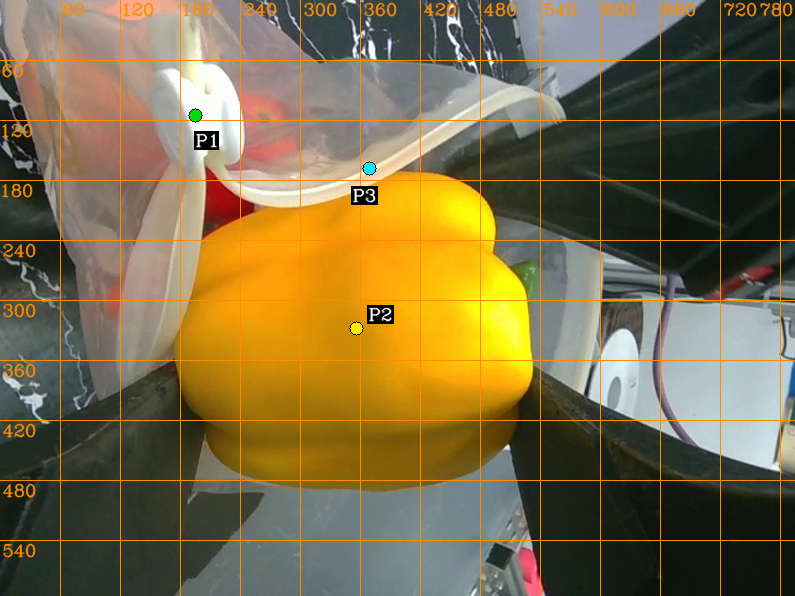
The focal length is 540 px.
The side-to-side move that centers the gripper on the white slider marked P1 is 2.8 cm to the left.
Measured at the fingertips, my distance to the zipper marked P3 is 5.7 cm.
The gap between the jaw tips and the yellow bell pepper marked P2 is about 4.5 cm.
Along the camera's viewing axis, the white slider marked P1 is 9.5 cm out.
